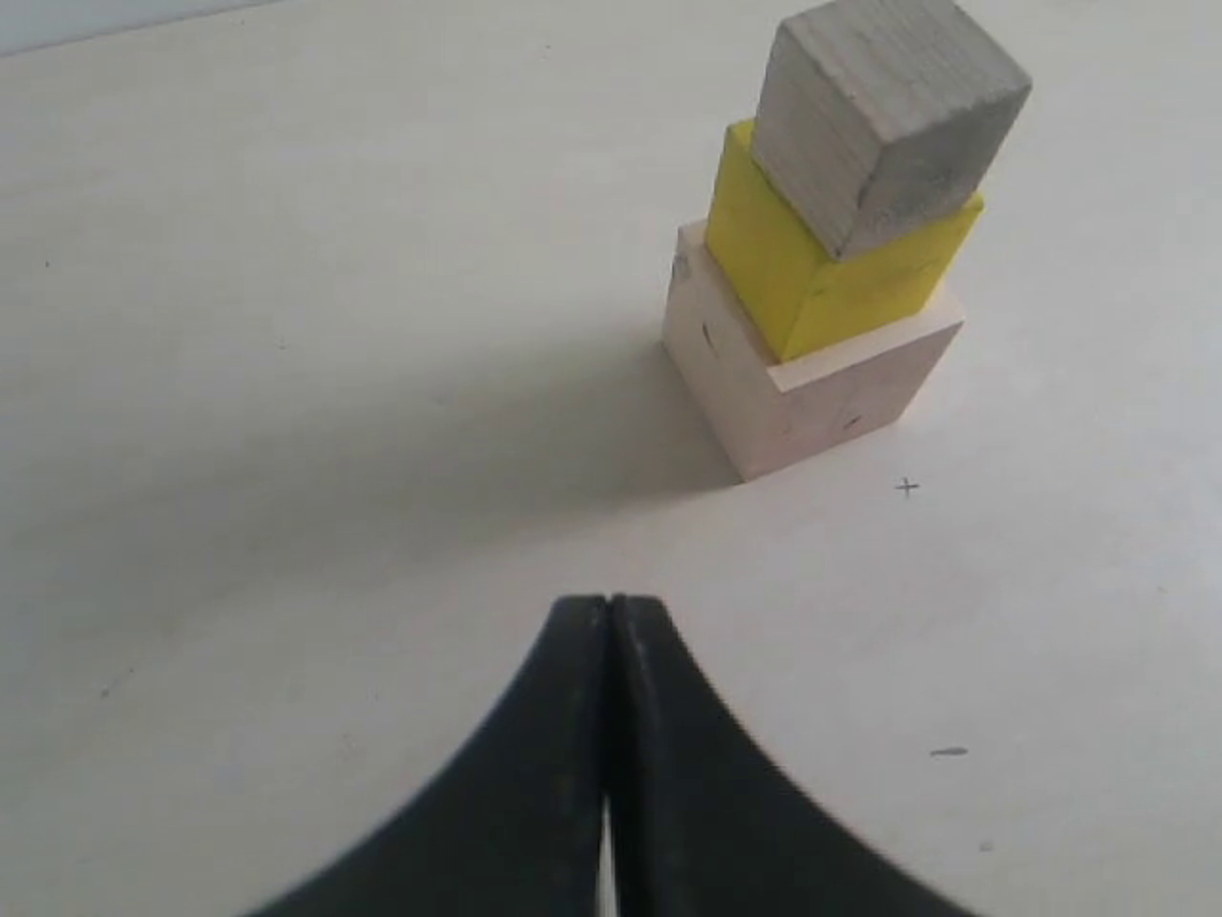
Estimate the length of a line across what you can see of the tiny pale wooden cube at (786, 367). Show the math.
Physical size ≈ 10.7 cm
Edges: (665, 334), (910, 402)
Apparent size = sqrt((910 - 665)^2 + (402 - 334)^2) = 254 px
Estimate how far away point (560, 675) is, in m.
0.09
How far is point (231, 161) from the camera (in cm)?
47.2
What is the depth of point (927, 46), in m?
0.25
